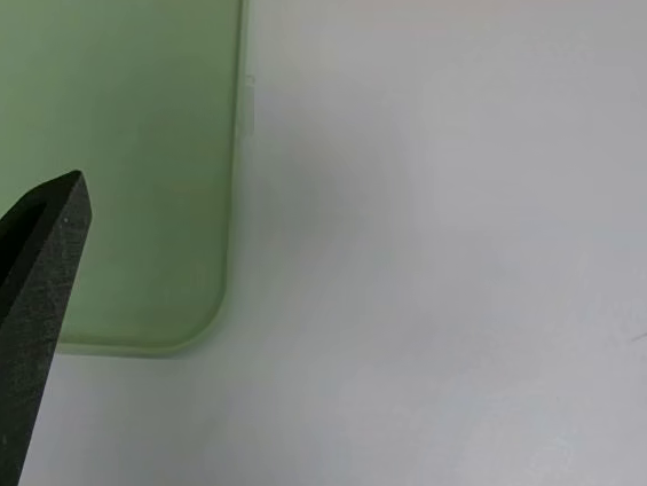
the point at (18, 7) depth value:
38.9 centimeters
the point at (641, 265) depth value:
35.4 centimeters
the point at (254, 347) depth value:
35.9 centimeters
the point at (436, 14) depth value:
37.8 centimeters
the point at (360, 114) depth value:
37.3 centimeters
